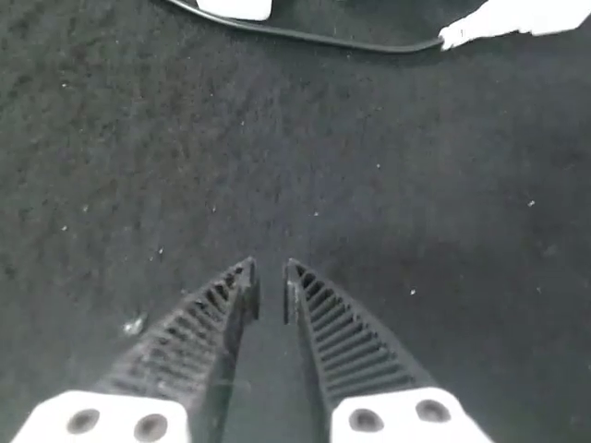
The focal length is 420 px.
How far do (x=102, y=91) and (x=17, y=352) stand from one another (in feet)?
0.329

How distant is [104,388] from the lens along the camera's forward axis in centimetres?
8.0

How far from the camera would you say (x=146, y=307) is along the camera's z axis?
0.152 meters

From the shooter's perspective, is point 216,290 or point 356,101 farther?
point 356,101

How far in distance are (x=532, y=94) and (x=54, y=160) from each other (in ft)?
0.602

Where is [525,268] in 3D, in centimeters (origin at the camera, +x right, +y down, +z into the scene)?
(8.6, 1.9, 15.3)

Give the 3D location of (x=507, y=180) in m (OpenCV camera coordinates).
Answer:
(0.081, -0.013, 0.158)

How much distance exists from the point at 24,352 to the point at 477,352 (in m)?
0.161

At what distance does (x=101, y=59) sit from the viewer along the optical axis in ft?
0.538

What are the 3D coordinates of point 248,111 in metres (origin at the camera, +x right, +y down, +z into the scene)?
(-0.016, -0.040, 0.161)

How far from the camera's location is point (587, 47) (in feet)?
0.537

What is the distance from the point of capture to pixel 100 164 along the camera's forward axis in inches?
6.24

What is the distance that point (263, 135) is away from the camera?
16.0 cm

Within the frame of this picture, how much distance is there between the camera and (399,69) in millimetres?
163

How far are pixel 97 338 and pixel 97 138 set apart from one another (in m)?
0.074

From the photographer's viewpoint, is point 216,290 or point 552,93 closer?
point 216,290

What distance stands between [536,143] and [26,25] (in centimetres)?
20.4

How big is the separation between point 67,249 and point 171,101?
0.067 m

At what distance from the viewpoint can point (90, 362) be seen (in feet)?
0.489

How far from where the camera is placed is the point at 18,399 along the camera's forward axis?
0.147m
